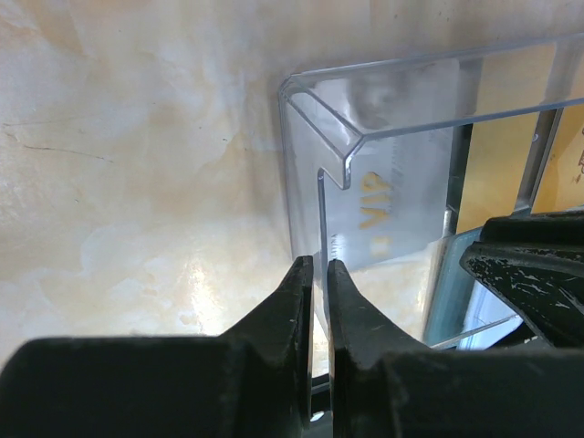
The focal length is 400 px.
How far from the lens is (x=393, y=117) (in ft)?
0.473

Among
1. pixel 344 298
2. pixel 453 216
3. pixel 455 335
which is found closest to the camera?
pixel 344 298

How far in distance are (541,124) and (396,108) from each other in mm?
80

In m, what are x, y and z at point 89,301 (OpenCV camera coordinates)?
(-0.081, 0.033, 0.163)

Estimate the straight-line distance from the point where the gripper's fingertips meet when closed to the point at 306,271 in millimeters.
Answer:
23

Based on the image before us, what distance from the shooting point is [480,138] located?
162mm

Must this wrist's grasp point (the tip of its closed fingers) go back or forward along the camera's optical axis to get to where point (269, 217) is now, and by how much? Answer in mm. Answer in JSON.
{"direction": "forward", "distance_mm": 19}

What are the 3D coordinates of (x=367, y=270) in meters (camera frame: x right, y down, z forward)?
(0.039, 0.027, 0.203)

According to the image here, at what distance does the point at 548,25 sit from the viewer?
0.518 feet

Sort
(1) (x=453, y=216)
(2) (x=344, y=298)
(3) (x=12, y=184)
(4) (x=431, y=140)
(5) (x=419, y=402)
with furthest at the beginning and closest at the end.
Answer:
(1) (x=453, y=216), (4) (x=431, y=140), (3) (x=12, y=184), (2) (x=344, y=298), (5) (x=419, y=402)

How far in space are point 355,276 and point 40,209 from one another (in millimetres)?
139

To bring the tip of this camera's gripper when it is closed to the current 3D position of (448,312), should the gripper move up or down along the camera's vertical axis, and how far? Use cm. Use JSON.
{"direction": "down", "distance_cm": 4.0}

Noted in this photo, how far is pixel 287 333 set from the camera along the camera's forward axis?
79 mm

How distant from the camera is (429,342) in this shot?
256 mm

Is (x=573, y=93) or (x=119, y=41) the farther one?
(x=573, y=93)

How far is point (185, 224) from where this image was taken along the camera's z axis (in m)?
0.158

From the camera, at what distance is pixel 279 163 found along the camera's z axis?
156 millimetres

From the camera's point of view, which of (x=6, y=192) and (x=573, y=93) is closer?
(x=6, y=192)

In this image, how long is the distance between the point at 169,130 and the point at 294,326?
8.5cm

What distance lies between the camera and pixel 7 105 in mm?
119

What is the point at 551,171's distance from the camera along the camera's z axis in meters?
0.184

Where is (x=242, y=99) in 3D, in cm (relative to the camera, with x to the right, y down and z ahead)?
(-1.7, -4.2, 13.8)

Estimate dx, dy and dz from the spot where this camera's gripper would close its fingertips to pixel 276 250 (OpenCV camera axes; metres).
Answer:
(-0.017, -0.005, 0.030)

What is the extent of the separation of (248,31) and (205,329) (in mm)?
133

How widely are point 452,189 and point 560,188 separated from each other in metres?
0.068

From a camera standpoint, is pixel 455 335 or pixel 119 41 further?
pixel 455 335

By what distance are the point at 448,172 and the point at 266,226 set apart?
0.083 m
